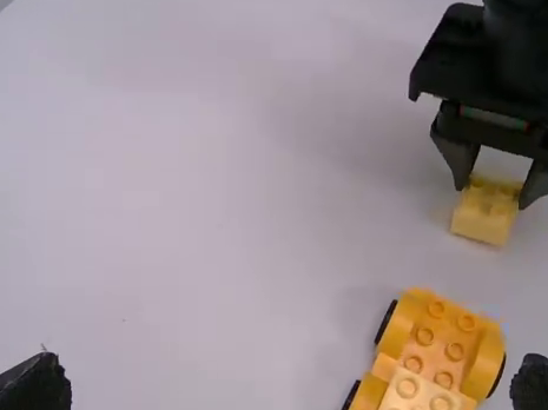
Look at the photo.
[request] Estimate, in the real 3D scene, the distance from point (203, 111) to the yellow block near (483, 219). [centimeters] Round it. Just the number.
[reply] 21
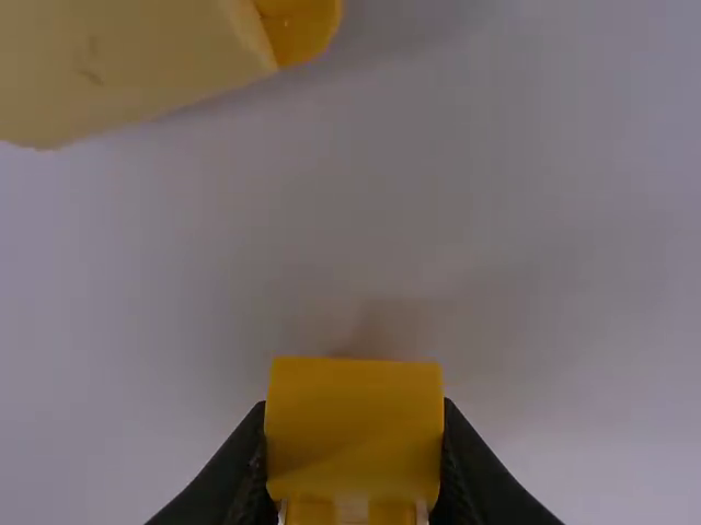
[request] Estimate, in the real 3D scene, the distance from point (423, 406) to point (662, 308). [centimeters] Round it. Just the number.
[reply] 6
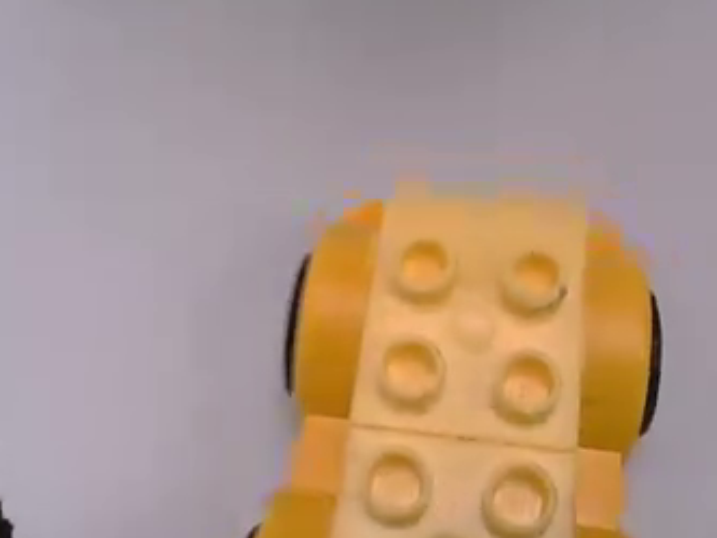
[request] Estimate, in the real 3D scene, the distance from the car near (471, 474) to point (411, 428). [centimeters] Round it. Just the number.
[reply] 1
